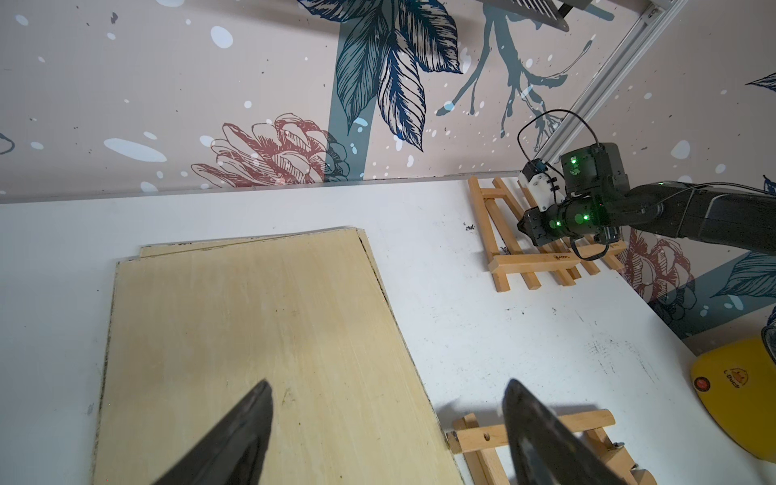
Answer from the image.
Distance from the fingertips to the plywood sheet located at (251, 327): 27 centimeters.
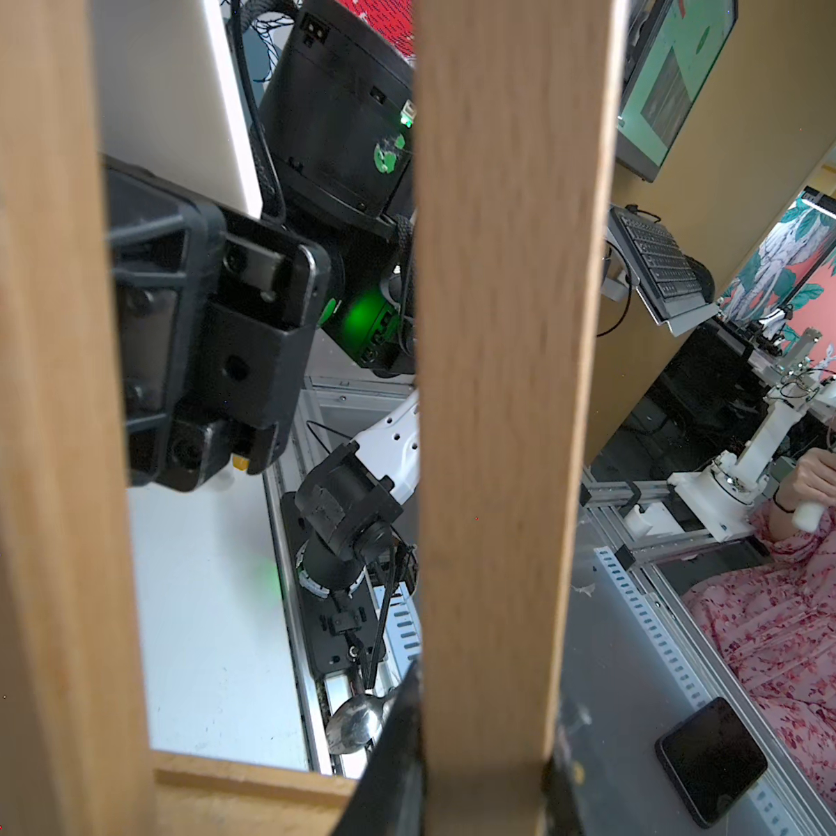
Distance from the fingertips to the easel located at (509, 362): 7 centimeters.
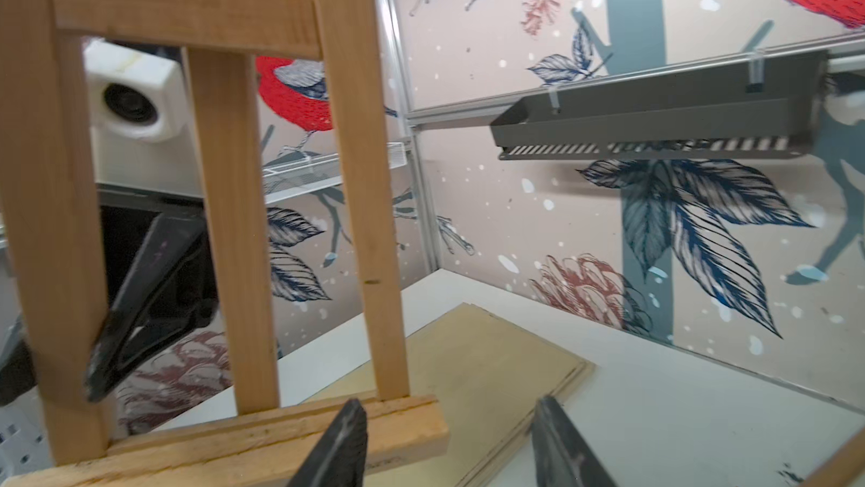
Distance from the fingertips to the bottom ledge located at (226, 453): 12 centimeters.
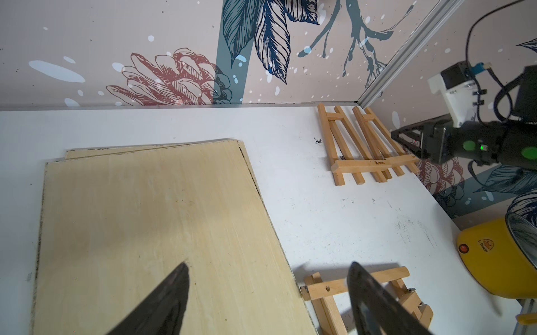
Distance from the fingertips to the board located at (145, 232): 25 centimeters.
